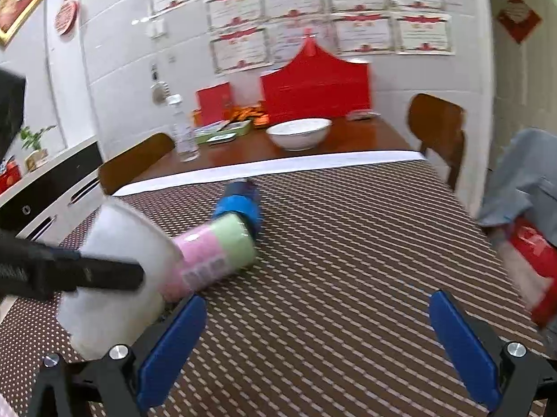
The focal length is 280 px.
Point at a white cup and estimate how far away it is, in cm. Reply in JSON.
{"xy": [100, 319], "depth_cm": 10.4}
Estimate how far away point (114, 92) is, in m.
1.109
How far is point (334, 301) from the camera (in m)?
0.274
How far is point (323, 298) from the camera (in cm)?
28.0
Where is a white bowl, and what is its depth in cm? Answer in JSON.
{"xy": [294, 135], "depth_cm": 66.5}
